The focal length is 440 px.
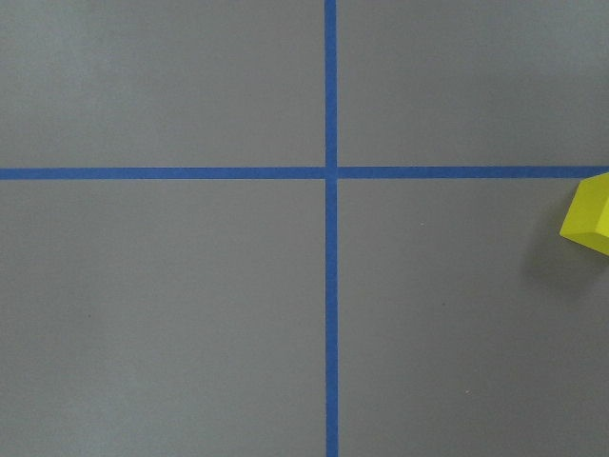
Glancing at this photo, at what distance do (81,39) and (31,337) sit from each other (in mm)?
264

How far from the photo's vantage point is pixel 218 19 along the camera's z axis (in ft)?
1.254

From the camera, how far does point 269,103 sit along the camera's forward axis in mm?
377

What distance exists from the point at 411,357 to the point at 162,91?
12.15 inches

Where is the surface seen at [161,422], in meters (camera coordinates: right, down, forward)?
(-0.121, 0.162, 0.372)

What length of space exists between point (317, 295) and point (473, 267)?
0.130 m

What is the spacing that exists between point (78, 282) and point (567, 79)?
17.58 inches

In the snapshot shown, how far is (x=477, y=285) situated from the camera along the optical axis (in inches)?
14.26

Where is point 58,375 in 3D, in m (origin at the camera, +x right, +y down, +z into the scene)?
(-0.212, 0.125, 0.379)

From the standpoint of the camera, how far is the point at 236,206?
0.375 meters

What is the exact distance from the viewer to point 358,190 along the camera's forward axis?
1.214 feet

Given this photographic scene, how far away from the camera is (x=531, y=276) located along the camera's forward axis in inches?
14.18

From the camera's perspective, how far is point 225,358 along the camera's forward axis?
0.371 metres

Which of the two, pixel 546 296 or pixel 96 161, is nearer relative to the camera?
pixel 546 296

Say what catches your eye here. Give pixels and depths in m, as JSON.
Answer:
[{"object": "yellow block", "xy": [589, 215], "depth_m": 0.326}]

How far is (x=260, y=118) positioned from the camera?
377 mm
